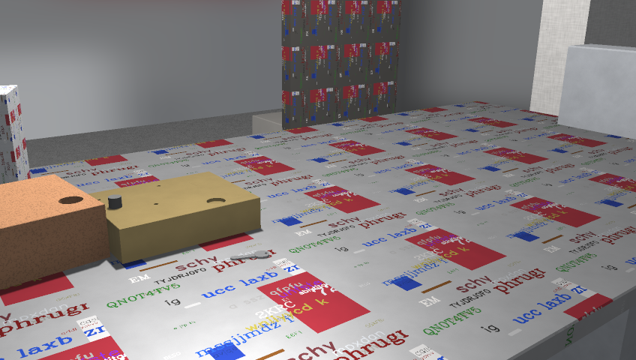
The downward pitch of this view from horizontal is 18 degrees.
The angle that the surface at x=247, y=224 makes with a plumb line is 0 degrees.
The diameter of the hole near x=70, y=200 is 0.03 meters.
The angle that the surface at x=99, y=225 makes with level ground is 90 degrees.
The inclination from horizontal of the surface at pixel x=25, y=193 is 0 degrees.
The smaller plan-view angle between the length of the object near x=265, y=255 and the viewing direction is 72 degrees.
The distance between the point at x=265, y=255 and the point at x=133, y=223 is 0.17 meters.
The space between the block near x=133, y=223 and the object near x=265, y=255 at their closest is 0.07 meters.
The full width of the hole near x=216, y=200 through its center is 0.03 meters.
